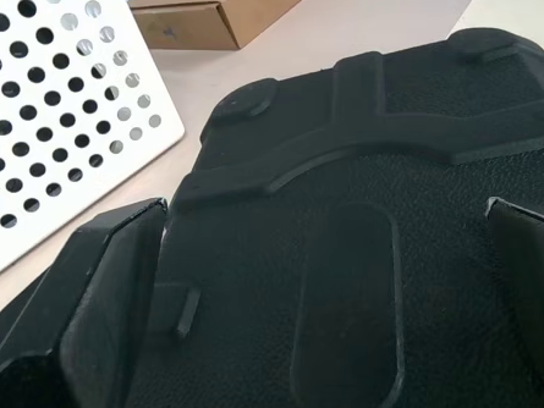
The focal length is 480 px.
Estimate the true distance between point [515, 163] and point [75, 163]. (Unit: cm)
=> Just about 23.0 cm.
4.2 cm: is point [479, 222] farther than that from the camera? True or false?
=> true
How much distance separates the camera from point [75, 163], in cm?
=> Maybe 27.0 cm.
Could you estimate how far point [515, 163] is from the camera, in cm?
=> I'd say 11.0 cm.
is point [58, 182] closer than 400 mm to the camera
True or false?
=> true
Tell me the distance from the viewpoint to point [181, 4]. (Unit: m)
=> Looks like 0.412 m.
